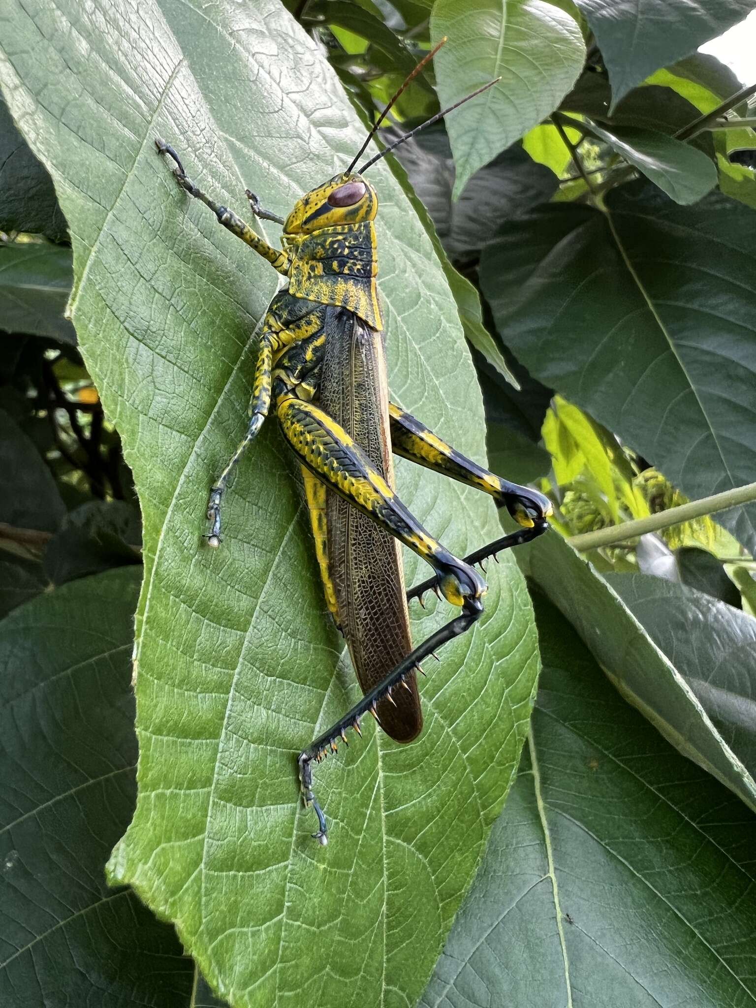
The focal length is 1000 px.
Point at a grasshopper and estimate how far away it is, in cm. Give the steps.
Pixel: (355, 445)
Endpoints: (312, 191), (409, 741)
Size in the image = sqrt((409 - 312)^2 + (741 - 191)^2) = 558 px
Real size: about 6.4 cm
Depth = focal length * real size / size in the image = 1000 * 6.4 / 558 = 11.5 cm
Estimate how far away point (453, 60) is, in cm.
11.6
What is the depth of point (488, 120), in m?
0.11
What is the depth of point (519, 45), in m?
0.12
